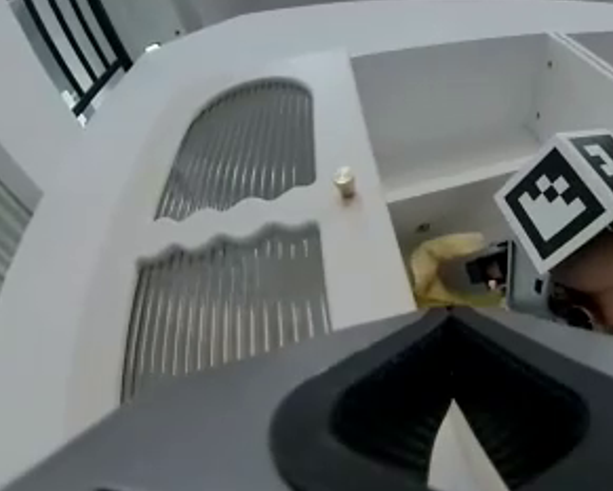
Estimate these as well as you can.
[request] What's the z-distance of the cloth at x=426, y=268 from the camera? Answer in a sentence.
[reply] The image puts the cloth at x=426, y=268 at a depth of 314mm.
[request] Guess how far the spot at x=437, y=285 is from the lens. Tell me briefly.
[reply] The scene depth at the spot at x=437, y=285 is 308mm.
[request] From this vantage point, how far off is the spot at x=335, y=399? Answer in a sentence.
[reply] The z-distance from the camera to the spot at x=335, y=399 is 72mm.
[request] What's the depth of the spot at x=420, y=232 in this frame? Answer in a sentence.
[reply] Relative to the camera, the spot at x=420, y=232 sits at a depth of 332mm.
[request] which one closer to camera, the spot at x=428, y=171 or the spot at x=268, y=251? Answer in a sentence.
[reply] Of the spot at x=428, y=171 and the spot at x=268, y=251, the shallower in depth is the spot at x=268, y=251.
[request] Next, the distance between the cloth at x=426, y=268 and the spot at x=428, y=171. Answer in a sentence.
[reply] The distance separating the cloth at x=426, y=268 and the spot at x=428, y=171 is roughly 337mm.
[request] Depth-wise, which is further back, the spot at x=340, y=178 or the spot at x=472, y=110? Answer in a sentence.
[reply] Comparing how far the spot at x=340, y=178 and the spot at x=472, y=110 are from the camera, the farther is the spot at x=472, y=110.
